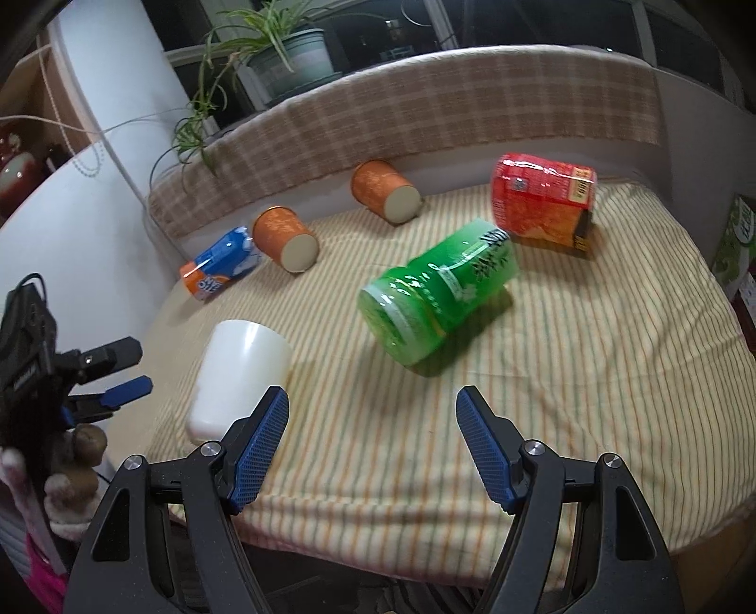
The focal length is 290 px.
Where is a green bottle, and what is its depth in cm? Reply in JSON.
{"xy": [435, 295], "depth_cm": 18.0}
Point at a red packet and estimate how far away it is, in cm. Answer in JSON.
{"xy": [543, 202], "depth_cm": 20.0}
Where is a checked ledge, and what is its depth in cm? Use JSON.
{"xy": [425, 99], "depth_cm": 28.2}
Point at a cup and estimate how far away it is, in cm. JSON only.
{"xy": [241, 372], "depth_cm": 19.7}
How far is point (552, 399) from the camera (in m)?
0.158
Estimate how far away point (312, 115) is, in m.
0.320
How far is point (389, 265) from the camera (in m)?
0.304
